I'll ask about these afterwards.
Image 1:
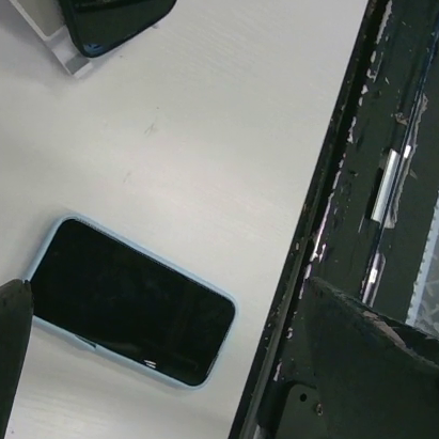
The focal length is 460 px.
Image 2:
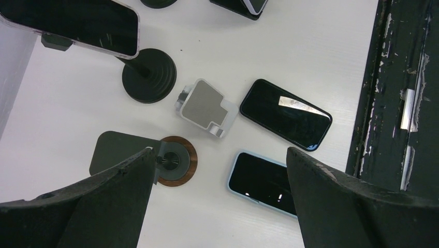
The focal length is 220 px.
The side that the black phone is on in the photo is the right.
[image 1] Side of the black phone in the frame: left.
